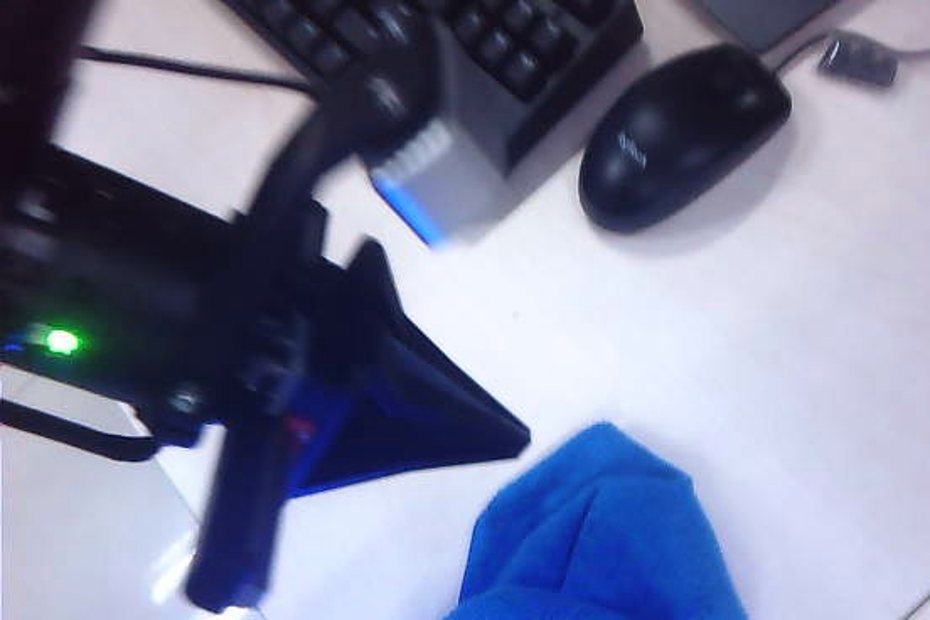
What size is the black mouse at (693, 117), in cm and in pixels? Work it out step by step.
Real span ≈ 10.6 cm
Endpoints: (581, 202), (763, 66)
Span in pixels = √((763 − 581)² + (202 − 66)²) = 227 px
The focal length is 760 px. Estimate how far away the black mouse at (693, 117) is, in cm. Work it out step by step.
Depth = focal length × real span / span in pixels = 760 × 10.6 / 227 = 35.5 cm
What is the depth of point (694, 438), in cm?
35.8
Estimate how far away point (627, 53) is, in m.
0.402
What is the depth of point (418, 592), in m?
0.366
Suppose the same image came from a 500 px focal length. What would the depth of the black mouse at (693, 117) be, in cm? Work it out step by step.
Depth = focal length × real span / span in pixels = 500 × 10.6 / 227 = 23.3 cm
